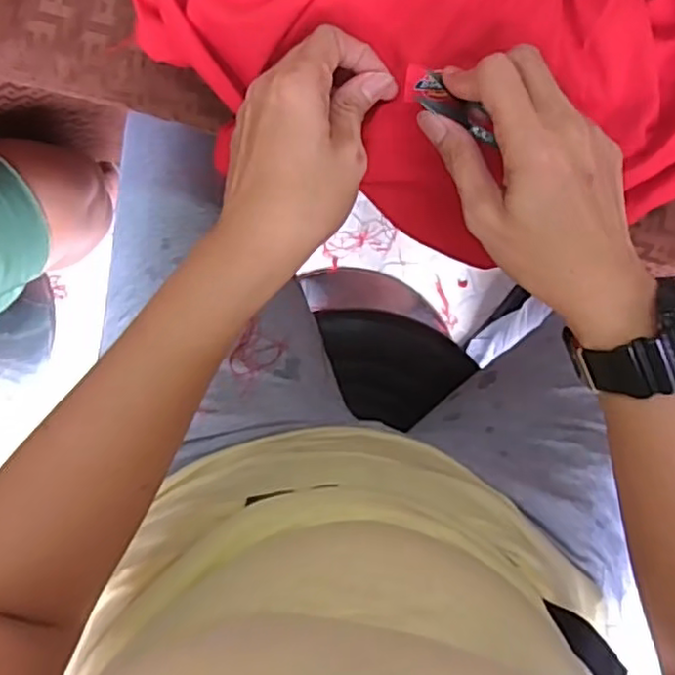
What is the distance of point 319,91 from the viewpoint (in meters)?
0.295

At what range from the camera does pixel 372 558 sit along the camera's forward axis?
0.375 meters

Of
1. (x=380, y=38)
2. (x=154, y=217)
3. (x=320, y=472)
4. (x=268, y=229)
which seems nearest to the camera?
(x=268, y=229)

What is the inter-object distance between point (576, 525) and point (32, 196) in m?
0.530

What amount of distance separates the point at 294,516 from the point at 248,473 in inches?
2.53

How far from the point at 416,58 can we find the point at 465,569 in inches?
11.26

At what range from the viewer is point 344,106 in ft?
1.050

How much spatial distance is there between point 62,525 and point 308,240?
17.3 cm

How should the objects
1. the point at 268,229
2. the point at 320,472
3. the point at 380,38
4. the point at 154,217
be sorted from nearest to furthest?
the point at 268,229, the point at 380,38, the point at 320,472, the point at 154,217

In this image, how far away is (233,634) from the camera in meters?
0.327

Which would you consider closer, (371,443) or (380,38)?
(380,38)

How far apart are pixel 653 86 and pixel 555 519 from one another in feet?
1.027

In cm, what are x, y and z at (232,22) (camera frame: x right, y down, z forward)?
(-5.8, -17.4, 33.2)

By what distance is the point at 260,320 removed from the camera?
21.35 inches

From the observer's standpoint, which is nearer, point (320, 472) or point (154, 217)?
point (320, 472)

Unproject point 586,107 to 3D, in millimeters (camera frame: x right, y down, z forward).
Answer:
(146, -134, 349)

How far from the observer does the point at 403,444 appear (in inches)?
19.00

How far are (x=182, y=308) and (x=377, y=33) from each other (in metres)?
0.178

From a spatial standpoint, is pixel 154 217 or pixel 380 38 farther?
pixel 154 217

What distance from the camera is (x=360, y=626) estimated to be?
13.27 inches

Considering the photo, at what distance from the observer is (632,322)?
297mm

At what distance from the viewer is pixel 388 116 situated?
0.349 metres

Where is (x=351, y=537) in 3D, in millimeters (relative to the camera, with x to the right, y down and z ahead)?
(10, 105, 388)
